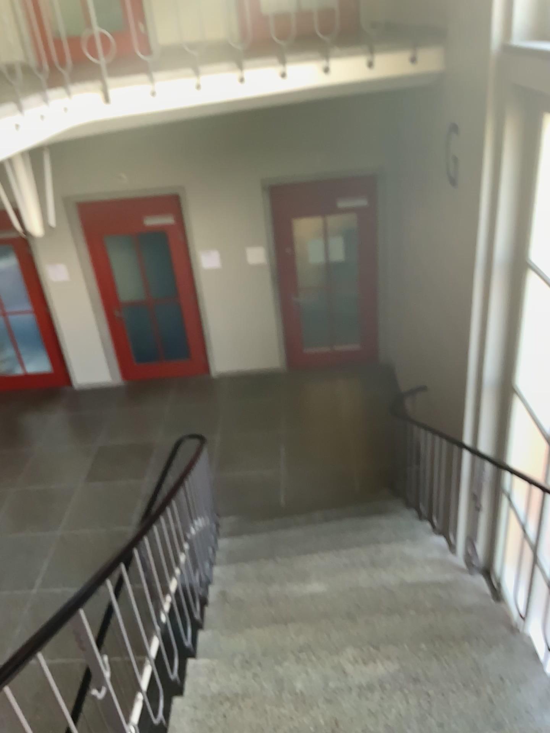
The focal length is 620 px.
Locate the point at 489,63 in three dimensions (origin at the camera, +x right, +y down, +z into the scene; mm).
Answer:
(1141, -1610, 3297)

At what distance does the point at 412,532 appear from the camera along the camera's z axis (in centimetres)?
454

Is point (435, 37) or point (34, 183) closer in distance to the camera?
point (435, 37)

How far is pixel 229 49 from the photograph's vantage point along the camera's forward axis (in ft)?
13.0

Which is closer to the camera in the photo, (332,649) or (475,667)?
(475,667)

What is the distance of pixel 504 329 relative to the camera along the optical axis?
3.91 m

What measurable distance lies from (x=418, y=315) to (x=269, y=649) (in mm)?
2898

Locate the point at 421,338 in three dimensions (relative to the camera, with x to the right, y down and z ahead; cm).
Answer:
(116, -21, 493)

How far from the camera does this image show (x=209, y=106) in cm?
403

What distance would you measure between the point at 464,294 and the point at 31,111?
285 cm

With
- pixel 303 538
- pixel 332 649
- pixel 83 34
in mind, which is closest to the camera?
pixel 332 649

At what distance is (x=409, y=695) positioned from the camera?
2.47 metres

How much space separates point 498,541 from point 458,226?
2040mm

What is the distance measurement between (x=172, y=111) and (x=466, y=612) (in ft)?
11.3

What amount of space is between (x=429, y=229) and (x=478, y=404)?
53.1 inches

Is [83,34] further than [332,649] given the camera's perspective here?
Yes

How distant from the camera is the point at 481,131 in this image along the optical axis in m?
3.63

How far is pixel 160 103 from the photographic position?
12.6 feet

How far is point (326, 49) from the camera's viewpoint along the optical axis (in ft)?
13.3

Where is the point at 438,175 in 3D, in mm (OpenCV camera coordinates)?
(1112, -1301, 4234)

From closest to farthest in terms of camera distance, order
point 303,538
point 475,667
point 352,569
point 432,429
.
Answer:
point 475,667, point 352,569, point 303,538, point 432,429

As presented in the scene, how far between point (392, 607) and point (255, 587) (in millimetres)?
886

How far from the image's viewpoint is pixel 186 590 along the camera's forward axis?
137 inches
